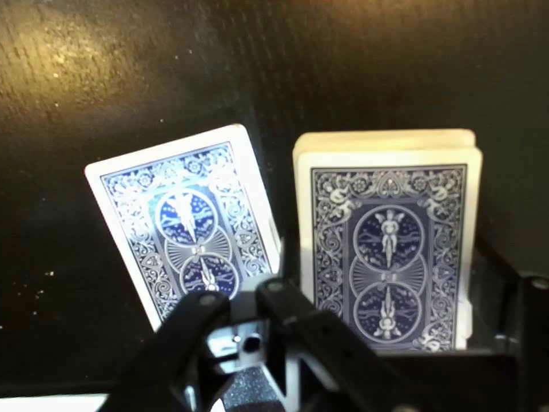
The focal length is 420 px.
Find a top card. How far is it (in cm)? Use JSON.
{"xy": [178, 190], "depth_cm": 16.6}
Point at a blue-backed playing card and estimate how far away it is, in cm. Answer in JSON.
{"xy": [386, 203], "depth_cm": 14.7}
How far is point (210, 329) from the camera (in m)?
0.10
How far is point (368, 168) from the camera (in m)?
0.14
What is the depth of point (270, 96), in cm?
15.7
